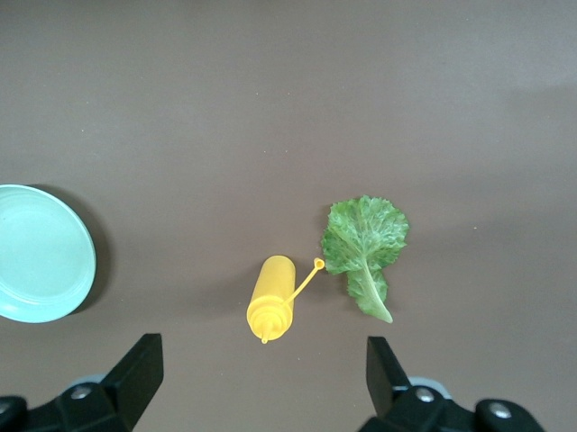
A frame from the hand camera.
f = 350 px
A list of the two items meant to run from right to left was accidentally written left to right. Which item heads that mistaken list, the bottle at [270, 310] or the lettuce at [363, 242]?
The bottle
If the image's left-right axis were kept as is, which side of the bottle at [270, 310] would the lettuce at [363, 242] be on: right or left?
Right
